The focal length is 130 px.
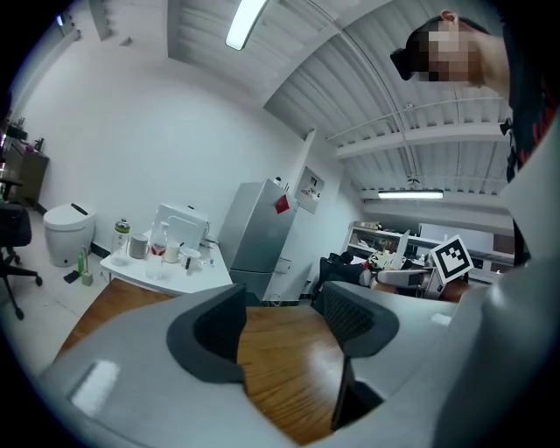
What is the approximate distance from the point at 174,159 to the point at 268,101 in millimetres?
1530

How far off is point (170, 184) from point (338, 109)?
2.30 m

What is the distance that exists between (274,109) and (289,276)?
8.367ft

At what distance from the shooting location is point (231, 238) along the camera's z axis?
1190 millimetres

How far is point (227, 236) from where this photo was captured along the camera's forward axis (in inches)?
49.70

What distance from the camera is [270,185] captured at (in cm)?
114.1

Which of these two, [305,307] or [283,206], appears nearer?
[305,307]

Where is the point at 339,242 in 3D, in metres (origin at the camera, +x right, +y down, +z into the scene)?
(1.304, 0.455, 2.764)

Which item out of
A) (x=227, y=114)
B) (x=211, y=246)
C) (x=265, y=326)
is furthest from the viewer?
(x=227, y=114)

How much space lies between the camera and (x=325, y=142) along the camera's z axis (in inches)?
78.58

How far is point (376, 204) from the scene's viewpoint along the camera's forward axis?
3074 millimetres

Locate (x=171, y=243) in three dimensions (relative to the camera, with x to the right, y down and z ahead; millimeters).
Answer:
(-575, 113, 577)

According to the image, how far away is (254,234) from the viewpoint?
3.699 ft

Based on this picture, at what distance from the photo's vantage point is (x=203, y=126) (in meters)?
1.21

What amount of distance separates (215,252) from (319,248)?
1.74 meters

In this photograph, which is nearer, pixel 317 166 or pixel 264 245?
pixel 264 245

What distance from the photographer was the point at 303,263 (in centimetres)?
206.5
